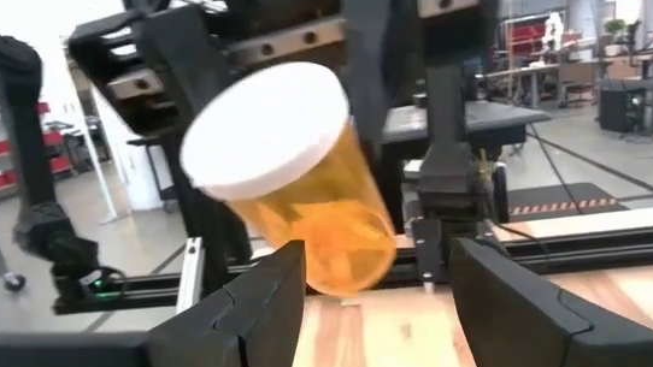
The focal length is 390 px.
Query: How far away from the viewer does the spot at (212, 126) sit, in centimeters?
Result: It's 13.3 centimeters away.
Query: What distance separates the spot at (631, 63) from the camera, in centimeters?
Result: Estimated at 430.4 centimeters.
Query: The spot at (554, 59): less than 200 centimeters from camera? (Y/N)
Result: N
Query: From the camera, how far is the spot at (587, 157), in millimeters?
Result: Roughly 3622 millimeters.
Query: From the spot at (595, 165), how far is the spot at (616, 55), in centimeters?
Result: The distance is about 198.6 centimeters.
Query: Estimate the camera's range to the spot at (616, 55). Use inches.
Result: I'd estimate 174.1 inches.
